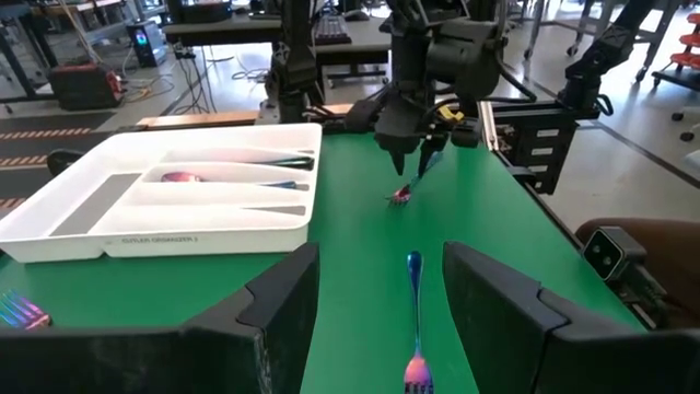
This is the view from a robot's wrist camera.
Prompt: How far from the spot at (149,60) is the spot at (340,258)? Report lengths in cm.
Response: 527.2

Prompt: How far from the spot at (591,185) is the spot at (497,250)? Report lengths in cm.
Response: 212.5

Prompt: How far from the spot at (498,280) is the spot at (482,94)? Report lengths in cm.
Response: 35.0

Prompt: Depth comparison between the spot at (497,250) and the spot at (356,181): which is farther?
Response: spot at (356,181)

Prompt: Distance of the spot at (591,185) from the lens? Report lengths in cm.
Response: 213.1

